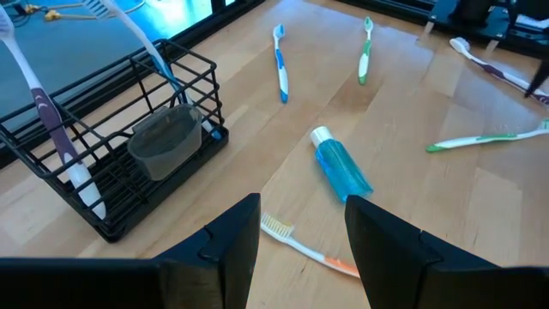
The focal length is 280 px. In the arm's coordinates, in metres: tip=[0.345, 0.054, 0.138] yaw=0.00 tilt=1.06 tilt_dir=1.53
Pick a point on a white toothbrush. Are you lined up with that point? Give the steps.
White toothbrush: at (48, 114)
Going straight down, the gripper lands at: (276, 301)
Error right in the image ≈ -0.174 m
Error up in the image ≈ 0.097 m
Image right, in the arm's axes = (cos(yaw), sin(yaw)) = (cos(0.00), sin(0.00)) = (1.000, 0.000)
Image up, in the arm's axes = (-sin(yaw), cos(yaw)) = (0.000, 1.000)
Move = error right * image right + error up * image up = -0.174 * (1.000, 0.000) + 0.097 * (0.000, 1.000) = (-0.174, 0.097) m
Target = tip + move = (0.345, 0.054) + (-0.174, 0.097) = (0.171, 0.151) m
Length of the move = sqrt((-0.174)^2 + 0.097^2) = 0.199 m
Lined up (within 0.02 m)? 0.199 >= 0.02, so no
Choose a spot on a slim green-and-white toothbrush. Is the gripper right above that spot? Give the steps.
Slim green-and-white toothbrush: at (461, 142)
Going straight down, the gripper lands at: (276, 301)
Error right in the image ≈ 0.221 m
Error up in the image ≈ 0.174 m
Image right, in the arm's axes = (cos(yaw), sin(yaw)) = (cos(0.00), sin(0.00)) = (1.000, 0.000)
Image up, in the arm's axes = (-sin(yaw), cos(yaw)) = (0.000, 1.000)
Move = error right * image right + error up * image up = 0.221 * (1.000, 0.000) + 0.174 * (0.000, 1.000) = (0.221, 0.174) m
Target = tip + move = (0.345, 0.054) + (0.221, 0.174) = (0.566, 0.228) m
Length of the move = sqrt(0.221^2 + 0.174^2) = 0.281 m
Lined up (within 0.02 m)? 0.281 >= 0.02, so no
